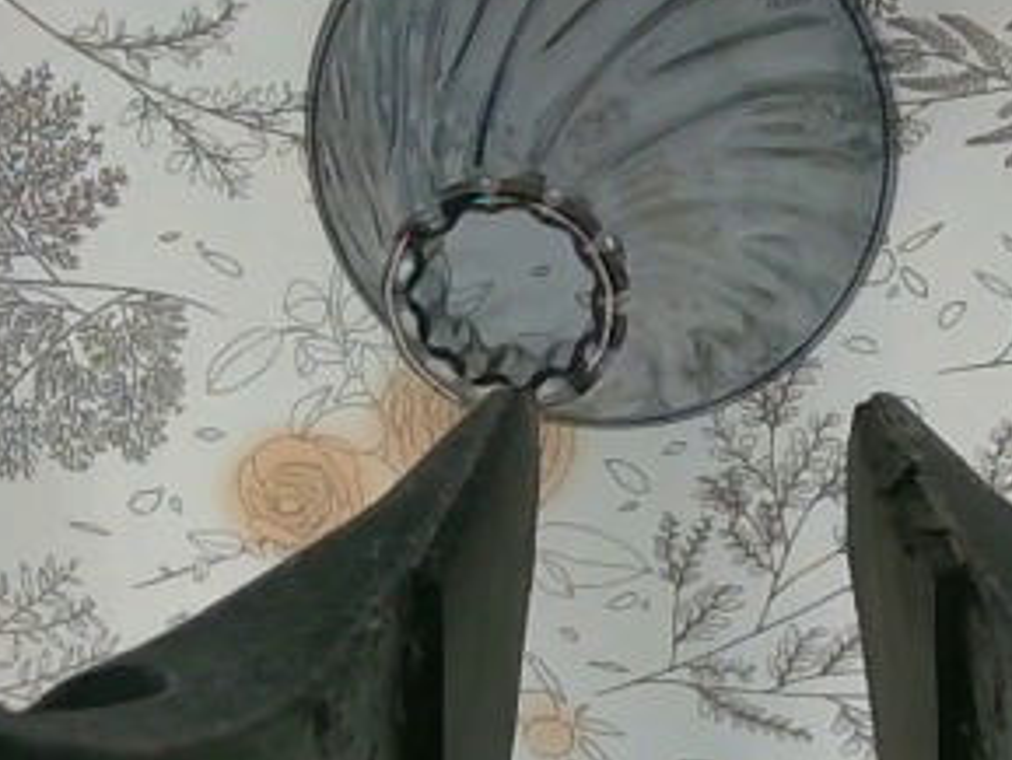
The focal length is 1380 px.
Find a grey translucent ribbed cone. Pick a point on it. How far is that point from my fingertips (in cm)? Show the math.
Where the fingertips would meet: pixel (688, 426), depth ~ 14.9 cm
Grey translucent ribbed cone: pixel (646, 120), depth ~ 25.2 cm
Ahead = object depth - fingertip depth = 25.2 - 14.9 = 10.3 cm
Right of the fingertips ~ -0.9 cm
Down from the fingertips ~ -4.4 cm
Straight-line distance = sqrt(ahead**2 + right**2 + down**2) = sqrt(10.3**2 + (-0.9)**2 + (-4.4)**2) = 11.2 cm
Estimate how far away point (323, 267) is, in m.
0.266
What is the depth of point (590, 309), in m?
0.181
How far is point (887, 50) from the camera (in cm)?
24.5
